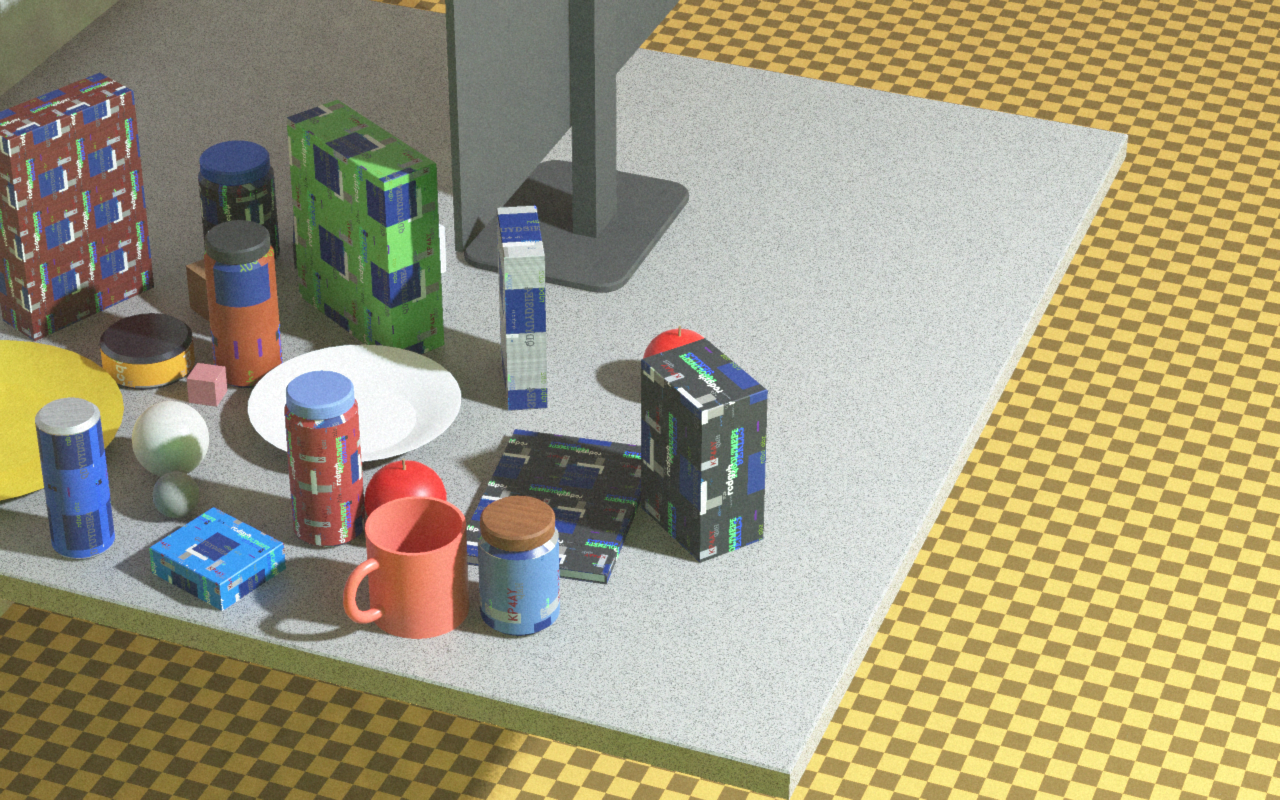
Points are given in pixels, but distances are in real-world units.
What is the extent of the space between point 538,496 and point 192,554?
0.303m

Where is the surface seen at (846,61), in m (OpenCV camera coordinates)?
(0.323, -0.530, 4.576)

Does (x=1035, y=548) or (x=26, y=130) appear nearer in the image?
(x=26, y=130)

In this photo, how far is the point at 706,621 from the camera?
239.0cm

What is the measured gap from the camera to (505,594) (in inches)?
92.33

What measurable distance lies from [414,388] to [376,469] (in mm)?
119

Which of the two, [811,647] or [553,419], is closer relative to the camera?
[811,647]

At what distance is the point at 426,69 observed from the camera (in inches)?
126.56

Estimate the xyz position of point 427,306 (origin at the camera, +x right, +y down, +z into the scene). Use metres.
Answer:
(-0.197, -0.087, 2.705)

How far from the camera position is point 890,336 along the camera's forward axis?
2755mm

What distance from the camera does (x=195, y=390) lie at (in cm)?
265.0

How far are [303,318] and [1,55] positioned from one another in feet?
1.952

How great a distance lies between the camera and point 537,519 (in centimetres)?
233.7

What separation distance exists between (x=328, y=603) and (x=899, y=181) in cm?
88.4

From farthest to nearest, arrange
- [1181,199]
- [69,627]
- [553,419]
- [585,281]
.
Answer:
1. [1181,199]
2. [69,627]
3. [585,281]
4. [553,419]

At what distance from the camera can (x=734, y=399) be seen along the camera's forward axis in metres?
2.387

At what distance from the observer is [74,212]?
2.718 m
